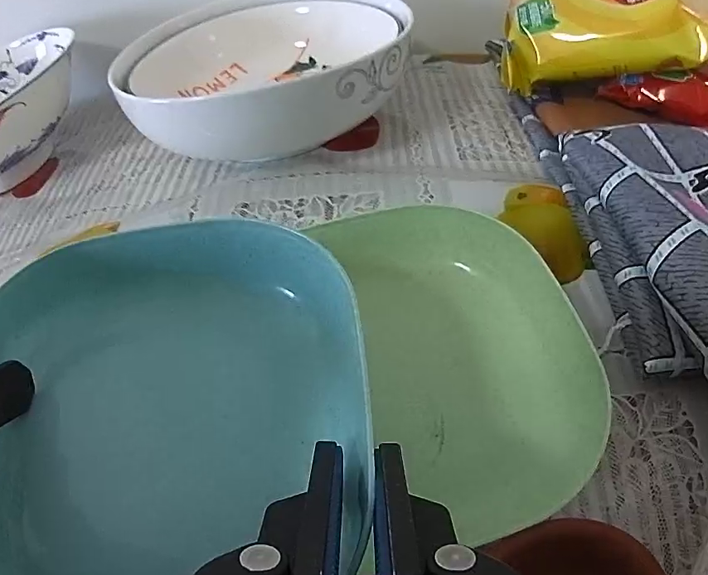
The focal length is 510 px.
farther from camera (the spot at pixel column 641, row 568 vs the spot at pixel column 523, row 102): the spot at pixel column 523, row 102
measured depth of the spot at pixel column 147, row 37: 322 millimetres
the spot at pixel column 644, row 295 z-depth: 186 millimetres
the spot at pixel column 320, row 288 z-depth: 159 millimetres
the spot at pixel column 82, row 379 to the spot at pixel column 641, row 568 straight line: 194 millimetres
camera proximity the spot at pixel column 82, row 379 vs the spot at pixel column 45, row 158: the spot at pixel column 82, row 379
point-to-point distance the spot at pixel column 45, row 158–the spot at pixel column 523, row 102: 367 millimetres
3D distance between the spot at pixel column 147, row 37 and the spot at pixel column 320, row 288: 284 millimetres
